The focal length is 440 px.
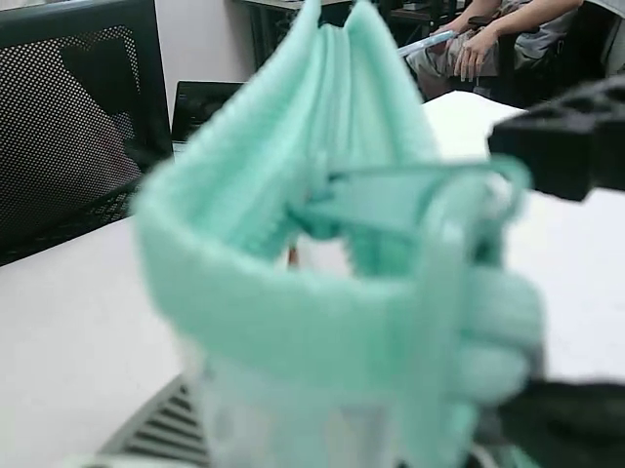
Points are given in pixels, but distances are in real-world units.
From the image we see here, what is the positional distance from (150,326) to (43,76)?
0.346 metres

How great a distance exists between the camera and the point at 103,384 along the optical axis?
26.5 centimetres

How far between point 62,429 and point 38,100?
387 millimetres

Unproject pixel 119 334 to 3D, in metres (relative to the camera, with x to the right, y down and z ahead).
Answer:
(-0.128, 0.065, 0.293)

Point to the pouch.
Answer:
(322, 245)

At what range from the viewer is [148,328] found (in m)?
0.295

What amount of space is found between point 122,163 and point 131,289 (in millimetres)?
310

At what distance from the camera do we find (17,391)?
0.267 m

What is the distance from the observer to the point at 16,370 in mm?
279

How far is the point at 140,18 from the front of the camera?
491 millimetres

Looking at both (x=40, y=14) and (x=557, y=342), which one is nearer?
(x=557, y=342)

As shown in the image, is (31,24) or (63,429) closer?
(63,429)

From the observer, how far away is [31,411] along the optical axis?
0.255 meters

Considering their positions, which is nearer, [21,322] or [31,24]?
[21,322]

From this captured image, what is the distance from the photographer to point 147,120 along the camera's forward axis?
1.852 feet

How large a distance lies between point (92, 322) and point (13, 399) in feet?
0.207

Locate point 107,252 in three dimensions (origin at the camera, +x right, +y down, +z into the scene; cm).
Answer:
(-16.8, 1.3, 36.3)

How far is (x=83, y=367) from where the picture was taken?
0.908ft
